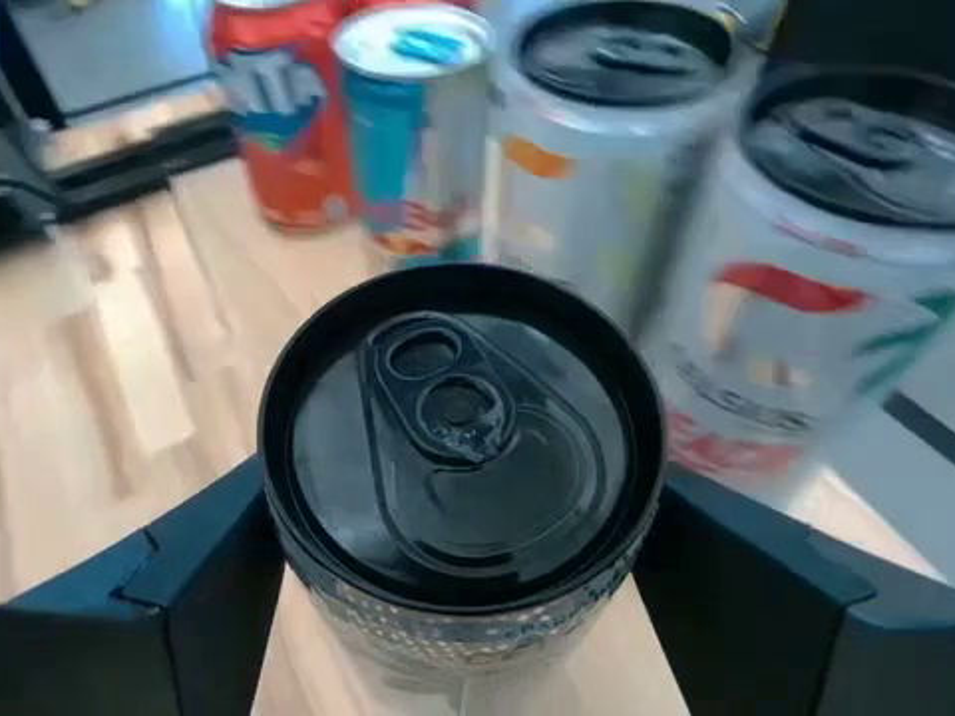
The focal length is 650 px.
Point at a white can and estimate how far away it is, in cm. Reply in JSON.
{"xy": [625, 82], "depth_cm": 15.1}
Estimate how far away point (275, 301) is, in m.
0.330
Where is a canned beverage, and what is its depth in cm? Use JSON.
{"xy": [412, 48], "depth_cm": 21.2}
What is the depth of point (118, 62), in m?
2.682
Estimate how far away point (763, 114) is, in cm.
13.8
